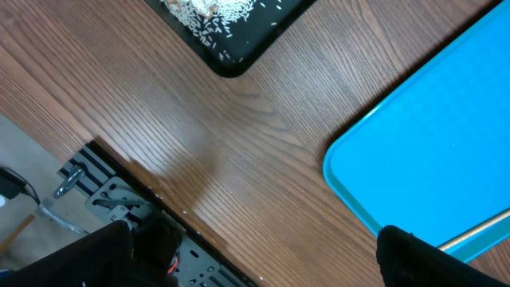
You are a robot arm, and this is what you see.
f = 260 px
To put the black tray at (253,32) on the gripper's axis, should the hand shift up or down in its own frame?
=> Up
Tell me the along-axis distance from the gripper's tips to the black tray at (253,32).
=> Around 25.2 centimetres
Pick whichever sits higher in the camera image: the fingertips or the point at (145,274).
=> The fingertips
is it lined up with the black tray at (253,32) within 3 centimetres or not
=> No
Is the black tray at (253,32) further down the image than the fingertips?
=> No
